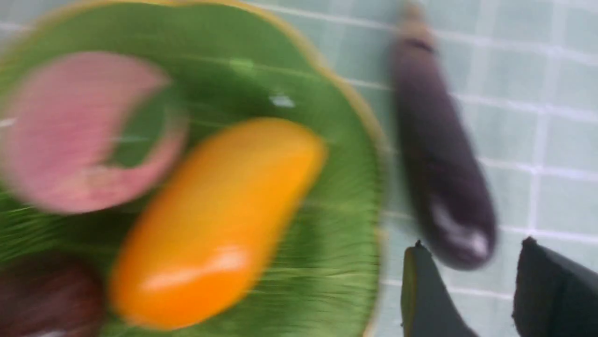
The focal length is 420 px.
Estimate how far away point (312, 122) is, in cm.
25.0
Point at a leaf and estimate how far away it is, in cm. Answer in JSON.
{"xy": [156, 111], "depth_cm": 21.5}
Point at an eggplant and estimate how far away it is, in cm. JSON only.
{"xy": [451, 200], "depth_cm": 23.3}
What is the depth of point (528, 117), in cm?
27.7
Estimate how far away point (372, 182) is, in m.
0.243
